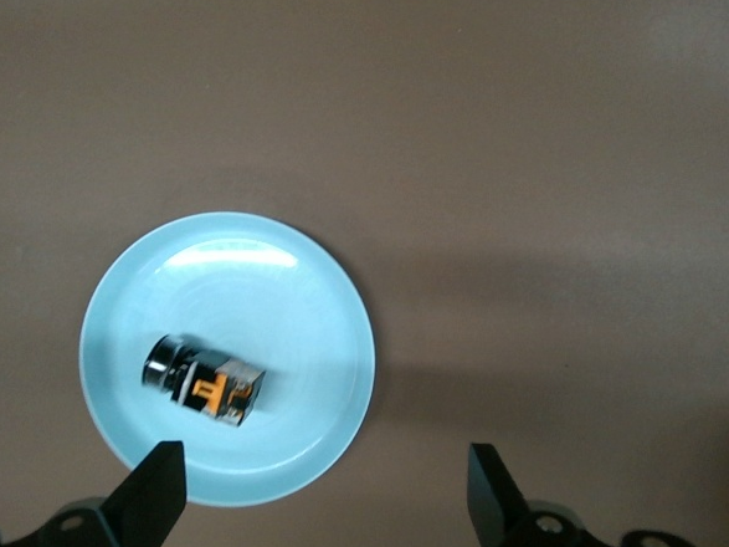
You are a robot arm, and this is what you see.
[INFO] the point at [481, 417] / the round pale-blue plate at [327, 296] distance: 12.9 centimeters.
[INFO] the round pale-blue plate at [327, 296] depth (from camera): 30.6 centimeters.
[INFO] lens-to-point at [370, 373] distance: 30.1 centimeters.
